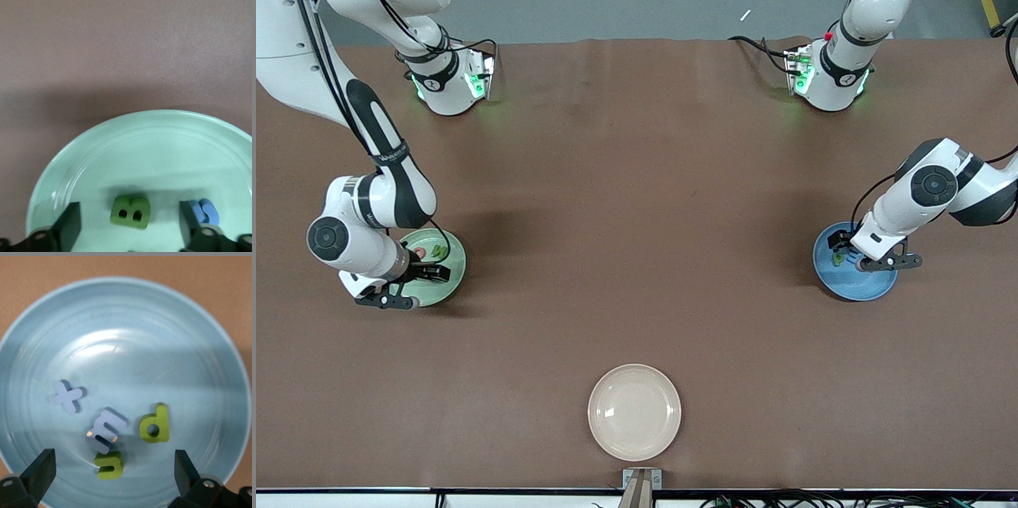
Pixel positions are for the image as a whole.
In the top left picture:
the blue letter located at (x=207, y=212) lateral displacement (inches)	2.4 to the right
